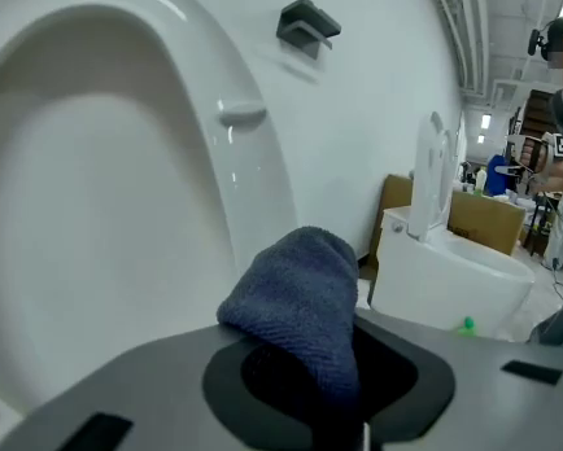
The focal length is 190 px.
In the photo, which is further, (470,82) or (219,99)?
(470,82)

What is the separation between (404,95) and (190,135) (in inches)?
53.52

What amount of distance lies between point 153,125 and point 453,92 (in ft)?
11.752

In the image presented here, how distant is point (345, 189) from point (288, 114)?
0.441m

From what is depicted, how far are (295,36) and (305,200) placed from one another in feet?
1.716

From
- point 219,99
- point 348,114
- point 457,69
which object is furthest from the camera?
point 457,69

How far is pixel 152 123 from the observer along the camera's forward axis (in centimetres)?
13.9

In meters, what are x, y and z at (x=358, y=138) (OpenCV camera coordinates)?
(0.334, -0.394, 0.773)

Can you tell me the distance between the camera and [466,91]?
212.6cm

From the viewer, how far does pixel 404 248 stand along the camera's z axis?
2.226ft

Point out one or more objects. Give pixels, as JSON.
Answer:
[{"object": "dark-blue terry cloth", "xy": [299, 294]}]

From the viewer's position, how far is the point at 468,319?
47.6cm

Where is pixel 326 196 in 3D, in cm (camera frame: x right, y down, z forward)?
(17.8, -11.8, 76.4)

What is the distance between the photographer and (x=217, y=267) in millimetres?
185

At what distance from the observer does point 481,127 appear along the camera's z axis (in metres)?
3.061

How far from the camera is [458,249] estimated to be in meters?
0.575

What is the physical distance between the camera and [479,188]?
0.760m

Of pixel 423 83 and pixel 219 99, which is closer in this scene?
pixel 219 99
